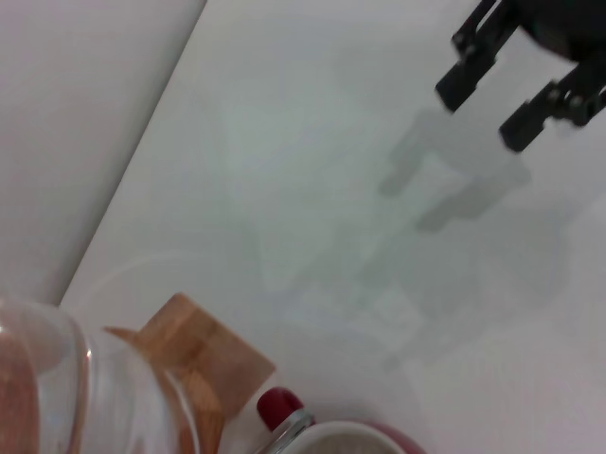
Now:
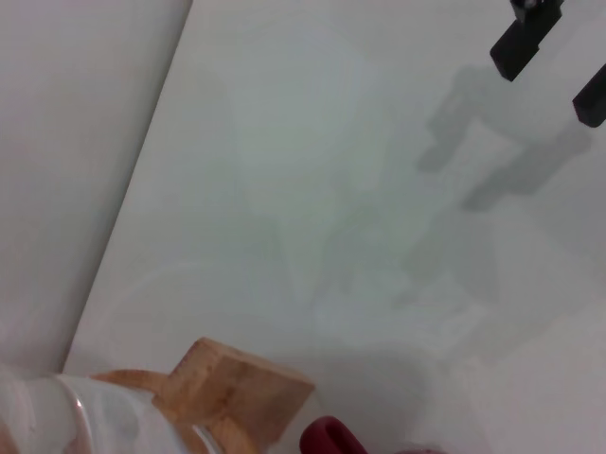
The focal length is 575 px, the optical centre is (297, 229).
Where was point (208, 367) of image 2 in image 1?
[184, 318]
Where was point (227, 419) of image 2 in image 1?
[195, 371]
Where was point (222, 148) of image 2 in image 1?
[213, 159]
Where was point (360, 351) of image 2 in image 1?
[317, 341]
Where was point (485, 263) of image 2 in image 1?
[430, 272]
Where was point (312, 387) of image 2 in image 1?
[274, 368]
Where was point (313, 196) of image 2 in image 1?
[289, 206]
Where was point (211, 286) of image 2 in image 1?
[191, 278]
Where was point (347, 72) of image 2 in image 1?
[328, 103]
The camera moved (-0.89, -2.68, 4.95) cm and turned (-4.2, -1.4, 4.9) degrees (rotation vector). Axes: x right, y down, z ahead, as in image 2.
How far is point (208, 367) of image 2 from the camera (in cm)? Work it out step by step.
Match in image 1: (184, 318)
Lens distortion: small
With the camera's turn undone = (184, 318) rotated by (4.2, 1.4, -4.9) degrees = (206, 284)
Disparity in y = 284 - 367 = -83 px
Pixels from centre = 284 - 229 = 55 px
Depth = (focal length * move down - pixels from centre * move ahead) / disparity = (575 * (-2.68) - 55 * 4.95) / (-83) = (-1541 - 272.25) / (-83) = -1813.25 / (-83) = 21.8 cm
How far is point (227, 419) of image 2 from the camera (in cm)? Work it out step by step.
Match in image 1: (195, 371)
Lens distortion: small
With the camera's turn undone = (195, 371) rotated by (4.2, 1.4, -4.9) degrees = (221, 334)
Disparity in y = 334 - 419 = -85 px
Pixels from centre = 334 - 229 = 105 px
Depth = (focal length * move down - pixels from centre * move ahead) / disparity = (575 * (-2.68) - 105 * 4.95) / (-85) = (-1541 - 519.75) / (-85) = -2060.75 / (-85) = 24.2 cm
